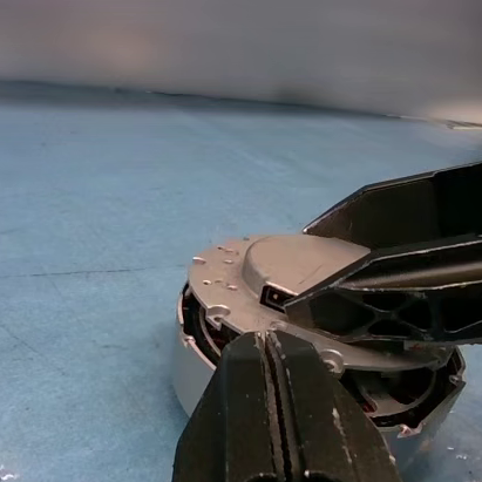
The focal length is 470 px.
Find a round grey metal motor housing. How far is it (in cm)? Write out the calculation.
Location: (406, 386)
Endpoints: (178, 305), (462, 376)
Apparent span = √((462 − 178)² + (376 − 305)²) = 293 px
Real span ≈ 8.6 cm
Depth = focal length × real span / apparent span = 470 × 8.6 / 293 = 13.8 cm
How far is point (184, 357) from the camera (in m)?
0.133
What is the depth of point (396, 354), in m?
0.119
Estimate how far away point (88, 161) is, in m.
0.328
